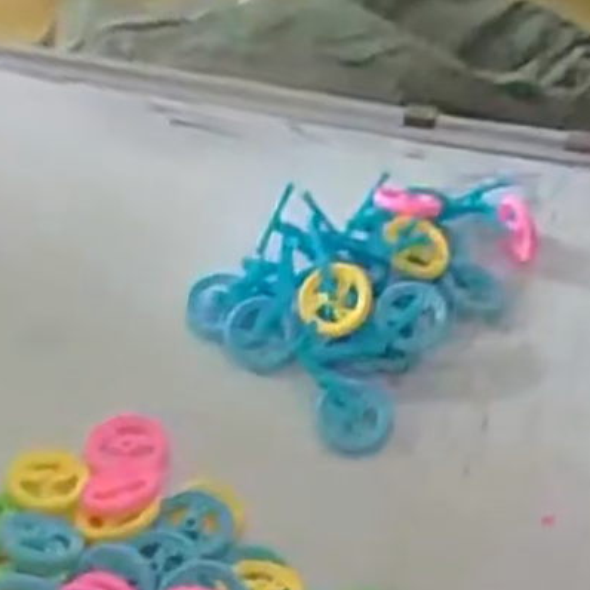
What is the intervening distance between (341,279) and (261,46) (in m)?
0.642

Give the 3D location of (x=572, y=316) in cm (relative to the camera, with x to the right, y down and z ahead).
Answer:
(12.0, 0.9, 47.1)

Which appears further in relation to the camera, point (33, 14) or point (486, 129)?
point (33, 14)

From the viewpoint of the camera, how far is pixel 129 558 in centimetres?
35.8

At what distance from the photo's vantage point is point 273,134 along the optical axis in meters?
0.557

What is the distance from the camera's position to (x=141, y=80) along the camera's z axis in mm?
571

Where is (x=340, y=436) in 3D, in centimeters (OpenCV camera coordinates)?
(1.7, 5.5, 42.1)

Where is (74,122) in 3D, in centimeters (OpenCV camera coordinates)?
(-10.8, -8.3, 56.8)

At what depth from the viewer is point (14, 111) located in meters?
0.572

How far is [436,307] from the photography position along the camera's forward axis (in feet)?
1.468

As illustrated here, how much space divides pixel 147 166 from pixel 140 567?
10.42 inches

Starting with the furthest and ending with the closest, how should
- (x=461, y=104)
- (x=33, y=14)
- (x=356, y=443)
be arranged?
(x=33, y=14) > (x=461, y=104) > (x=356, y=443)

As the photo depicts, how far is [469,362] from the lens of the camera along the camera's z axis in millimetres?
450

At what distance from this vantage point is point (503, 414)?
44.4 cm

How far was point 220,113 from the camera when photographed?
1.840ft

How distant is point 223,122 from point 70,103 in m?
0.076

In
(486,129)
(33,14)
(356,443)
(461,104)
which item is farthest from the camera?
(33,14)

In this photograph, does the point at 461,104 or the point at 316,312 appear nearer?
the point at 316,312

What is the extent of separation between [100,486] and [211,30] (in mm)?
735

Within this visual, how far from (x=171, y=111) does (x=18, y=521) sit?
0.256m

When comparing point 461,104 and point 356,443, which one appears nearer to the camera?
point 356,443

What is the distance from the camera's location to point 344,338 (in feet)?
1.452

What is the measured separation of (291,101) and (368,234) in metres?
0.126
